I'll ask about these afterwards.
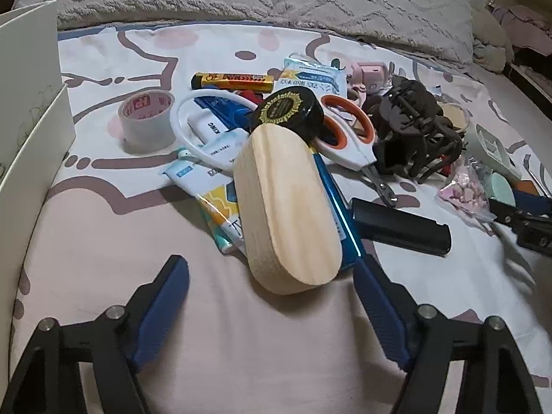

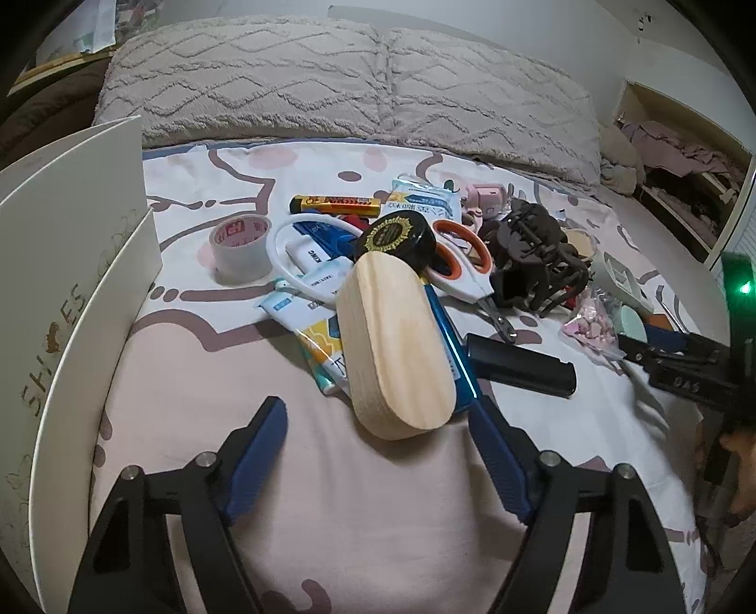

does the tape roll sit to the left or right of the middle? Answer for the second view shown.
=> left
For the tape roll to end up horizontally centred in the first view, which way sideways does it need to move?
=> right
